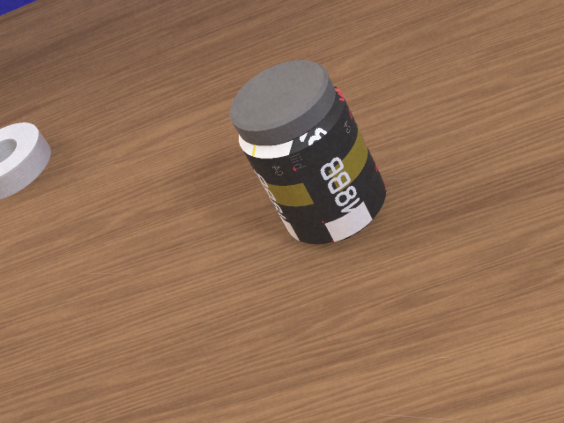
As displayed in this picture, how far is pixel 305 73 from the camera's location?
63.0cm

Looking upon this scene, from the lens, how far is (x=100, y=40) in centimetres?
99.2

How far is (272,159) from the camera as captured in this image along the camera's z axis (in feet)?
2.033

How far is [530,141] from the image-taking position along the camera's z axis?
0.661 m

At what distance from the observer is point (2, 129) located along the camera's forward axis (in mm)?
901

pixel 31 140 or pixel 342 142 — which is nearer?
pixel 342 142

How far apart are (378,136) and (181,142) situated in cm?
16.3

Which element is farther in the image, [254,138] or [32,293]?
[32,293]

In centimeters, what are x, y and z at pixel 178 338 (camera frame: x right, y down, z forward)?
(-6.1, 7.5, 66.1)

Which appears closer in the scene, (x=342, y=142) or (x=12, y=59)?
(x=342, y=142)

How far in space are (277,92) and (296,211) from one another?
70 millimetres

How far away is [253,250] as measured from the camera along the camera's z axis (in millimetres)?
692

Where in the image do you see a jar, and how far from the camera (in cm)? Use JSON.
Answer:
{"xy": [307, 152], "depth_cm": 61.5}

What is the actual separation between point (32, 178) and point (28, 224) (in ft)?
0.179

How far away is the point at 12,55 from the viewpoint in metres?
1.043

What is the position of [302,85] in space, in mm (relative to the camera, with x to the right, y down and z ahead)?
(12, -70, 622)

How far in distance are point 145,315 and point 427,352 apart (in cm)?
19.6

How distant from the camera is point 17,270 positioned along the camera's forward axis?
2.563 feet
